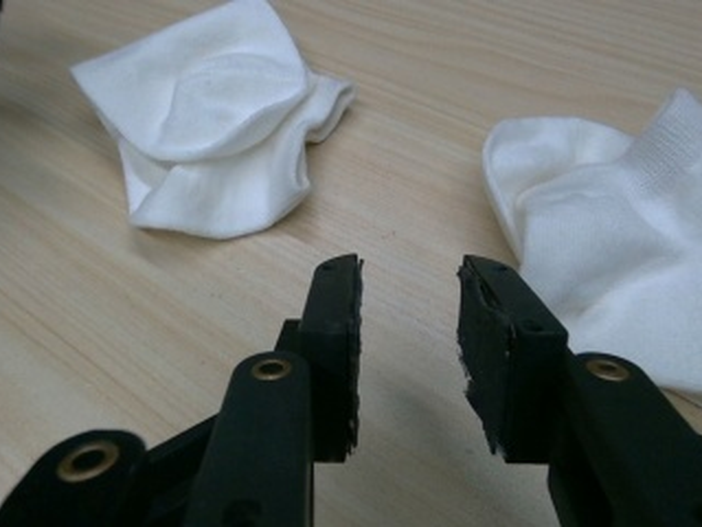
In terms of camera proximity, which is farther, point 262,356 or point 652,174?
point 652,174

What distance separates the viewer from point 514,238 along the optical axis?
13.5 centimetres

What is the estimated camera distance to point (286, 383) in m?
0.065

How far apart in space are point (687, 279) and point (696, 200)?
0.95 inches

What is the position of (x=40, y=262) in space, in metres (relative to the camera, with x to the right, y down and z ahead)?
(-0.103, 0.000, 0.161)

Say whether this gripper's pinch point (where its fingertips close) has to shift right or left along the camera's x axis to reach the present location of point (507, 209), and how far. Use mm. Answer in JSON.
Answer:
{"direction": "right", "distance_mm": 33}

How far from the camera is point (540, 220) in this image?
0.399ft

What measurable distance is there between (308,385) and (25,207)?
16.0 centimetres

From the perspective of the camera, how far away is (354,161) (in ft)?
0.577

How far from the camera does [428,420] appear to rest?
0.124 metres

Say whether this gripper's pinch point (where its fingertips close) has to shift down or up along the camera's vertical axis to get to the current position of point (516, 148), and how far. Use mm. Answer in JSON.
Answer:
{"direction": "up", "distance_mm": 43}

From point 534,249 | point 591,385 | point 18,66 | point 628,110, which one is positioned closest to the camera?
point 591,385

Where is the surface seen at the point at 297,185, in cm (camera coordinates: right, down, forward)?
(-1.7, -2.5, 15.6)

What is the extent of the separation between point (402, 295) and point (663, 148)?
0.085 metres

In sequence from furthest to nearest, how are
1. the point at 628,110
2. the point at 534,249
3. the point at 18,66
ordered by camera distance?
1. the point at 18,66
2. the point at 628,110
3. the point at 534,249

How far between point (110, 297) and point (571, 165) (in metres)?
0.153

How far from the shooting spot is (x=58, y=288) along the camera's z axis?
15.4 cm

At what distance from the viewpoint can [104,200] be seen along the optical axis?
6.82 inches

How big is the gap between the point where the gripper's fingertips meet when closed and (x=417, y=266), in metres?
0.039

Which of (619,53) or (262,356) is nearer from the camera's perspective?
(262,356)

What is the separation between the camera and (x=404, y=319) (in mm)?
141

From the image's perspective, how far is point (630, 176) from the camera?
137 millimetres

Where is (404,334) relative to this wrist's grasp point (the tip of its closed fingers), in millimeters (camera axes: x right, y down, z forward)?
(3, 14, 26)

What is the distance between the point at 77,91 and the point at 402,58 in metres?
0.141

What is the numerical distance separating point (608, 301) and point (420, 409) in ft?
0.184

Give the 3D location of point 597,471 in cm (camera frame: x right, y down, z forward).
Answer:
(2.9, 2.4, 5.4)

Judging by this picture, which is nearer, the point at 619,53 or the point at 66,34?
the point at 619,53
